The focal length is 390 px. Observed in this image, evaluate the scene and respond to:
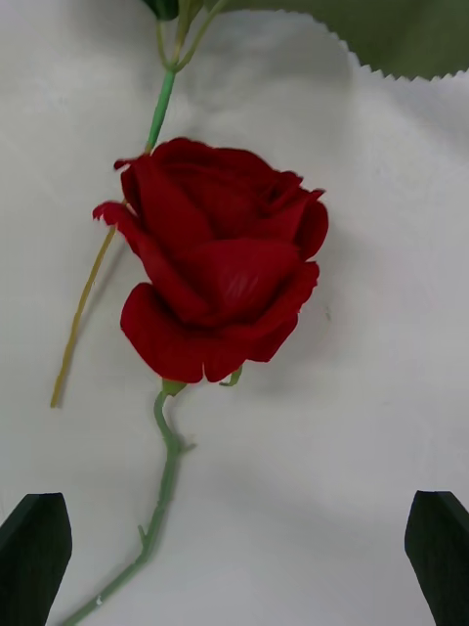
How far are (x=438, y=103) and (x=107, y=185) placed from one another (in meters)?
0.145

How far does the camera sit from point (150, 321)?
12.3cm

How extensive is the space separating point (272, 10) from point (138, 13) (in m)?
0.058

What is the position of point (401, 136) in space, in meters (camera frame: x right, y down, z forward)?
(0.070, -0.073, 0.155)

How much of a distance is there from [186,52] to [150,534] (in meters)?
0.240

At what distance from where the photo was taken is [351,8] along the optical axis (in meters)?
0.128

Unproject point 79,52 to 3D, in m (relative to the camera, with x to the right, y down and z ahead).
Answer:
(-0.067, -0.118, 0.171)

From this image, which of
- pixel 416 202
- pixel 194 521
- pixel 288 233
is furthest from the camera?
pixel 194 521

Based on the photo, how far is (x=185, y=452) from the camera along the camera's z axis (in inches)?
7.80

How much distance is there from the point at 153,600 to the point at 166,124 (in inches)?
10.04

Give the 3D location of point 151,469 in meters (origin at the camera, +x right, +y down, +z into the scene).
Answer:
(-0.041, 0.082, 0.203)

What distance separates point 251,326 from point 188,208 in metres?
0.042

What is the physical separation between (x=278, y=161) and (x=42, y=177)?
0.371 ft

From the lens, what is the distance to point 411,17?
4.78 inches

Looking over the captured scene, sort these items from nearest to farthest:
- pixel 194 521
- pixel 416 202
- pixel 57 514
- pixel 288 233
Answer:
pixel 57 514
pixel 288 233
pixel 416 202
pixel 194 521

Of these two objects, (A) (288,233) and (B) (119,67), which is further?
(B) (119,67)

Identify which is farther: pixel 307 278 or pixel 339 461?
pixel 339 461

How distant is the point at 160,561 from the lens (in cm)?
21.4

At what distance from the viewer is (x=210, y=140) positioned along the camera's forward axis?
16.8cm

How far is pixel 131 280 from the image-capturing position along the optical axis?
0.610ft

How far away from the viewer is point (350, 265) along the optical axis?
0.551 ft

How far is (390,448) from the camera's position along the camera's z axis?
18.0cm

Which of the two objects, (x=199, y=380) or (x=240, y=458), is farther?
(x=240, y=458)
